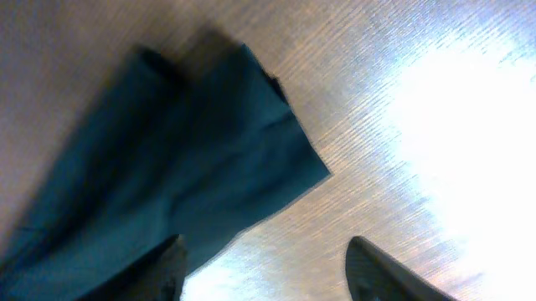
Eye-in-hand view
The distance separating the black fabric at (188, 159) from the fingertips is 10.4 cm.
